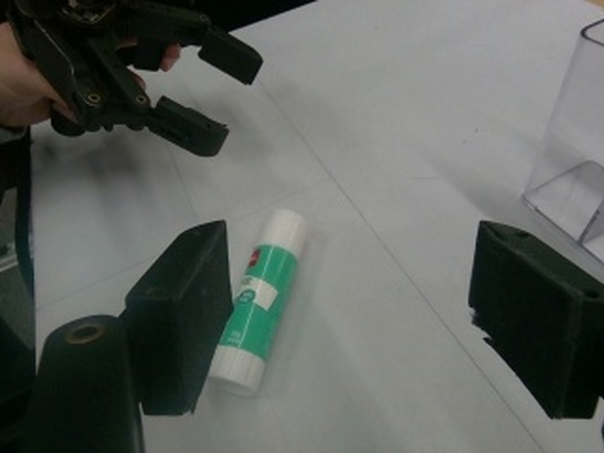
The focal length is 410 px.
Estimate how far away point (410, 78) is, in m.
0.33
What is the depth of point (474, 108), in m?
0.30
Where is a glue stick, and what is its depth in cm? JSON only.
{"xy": [246, 338], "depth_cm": 18.4}
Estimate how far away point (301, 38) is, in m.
0.39
